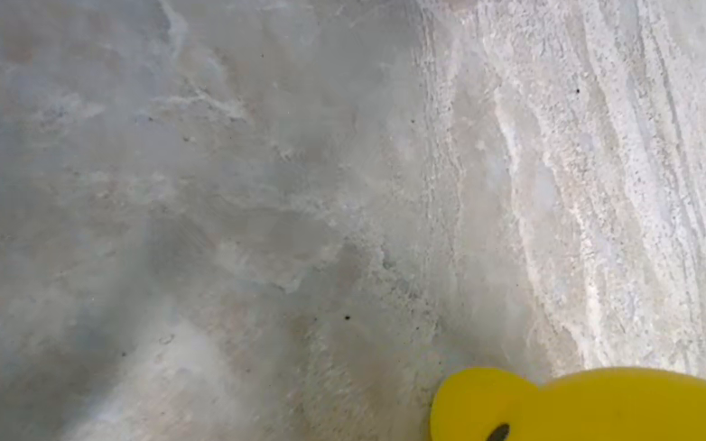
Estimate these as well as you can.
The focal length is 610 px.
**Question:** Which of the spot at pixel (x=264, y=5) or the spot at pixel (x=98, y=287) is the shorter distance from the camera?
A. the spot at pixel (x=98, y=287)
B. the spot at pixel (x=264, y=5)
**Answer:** A

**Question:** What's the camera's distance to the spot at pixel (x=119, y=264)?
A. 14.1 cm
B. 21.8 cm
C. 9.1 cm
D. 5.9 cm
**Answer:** A

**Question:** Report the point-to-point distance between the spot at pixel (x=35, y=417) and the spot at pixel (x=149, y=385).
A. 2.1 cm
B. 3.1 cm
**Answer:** A

